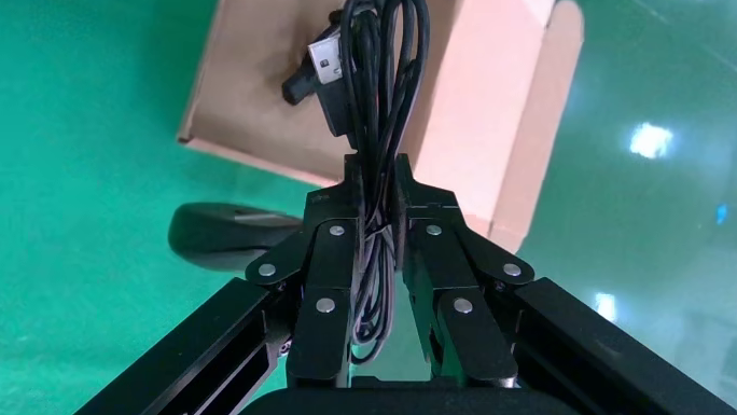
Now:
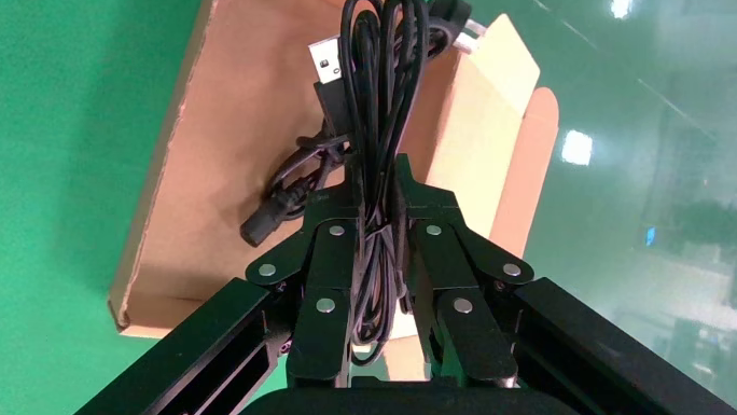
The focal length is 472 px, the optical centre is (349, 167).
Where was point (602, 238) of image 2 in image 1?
[637, 159]
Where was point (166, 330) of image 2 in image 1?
[220, 152]
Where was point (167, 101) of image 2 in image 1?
out of view
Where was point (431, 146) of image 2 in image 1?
[448, 27]
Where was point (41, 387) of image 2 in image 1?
[125, 203]
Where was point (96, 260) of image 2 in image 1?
[166, 105]
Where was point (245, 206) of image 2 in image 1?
[285, 74]
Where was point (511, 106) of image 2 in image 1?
[531, 10]
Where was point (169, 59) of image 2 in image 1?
out of view
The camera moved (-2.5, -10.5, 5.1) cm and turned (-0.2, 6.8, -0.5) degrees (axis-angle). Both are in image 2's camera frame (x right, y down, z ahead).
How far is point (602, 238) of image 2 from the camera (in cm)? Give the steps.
In image 1: (637, 159)
Lens distortion: small
Corrected for the turn = (637, 159) rotated by (0.2, -6.8, 0.5) degrees = (565, 160)
Shift in y = 160 - 238 = -78 px
Pixels from centre = 160 - 167 = -7 px
Depth = (focal length * move down - pixels from centre * move ahead) / shift = (472 * (-10.5) - (-7) * 5.1) / (-78) = (-4956 - (-35.7)) / (-78) = -4920.3 / (-78) = 63.1 cm
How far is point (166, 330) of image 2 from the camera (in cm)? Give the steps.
In image 1: (220, 152)
Lens distortion: small
Corrected for the turn = (220, 152) rotated by (0.2, -6.8, 0.5) degrees = (158, 148)
Shift in y = 148 - 330 = -182 px
Pixels from centre = 148 - 167 = -19 px
Depth = (focal length * move down - pixels from centre * move ahead) / shift = (472 * (-10.5) - (-19) * 5.1) / (-182) = (-4956 - (-96.9)) / (-182) = -4859.1 / (-182) = 26.7 cm
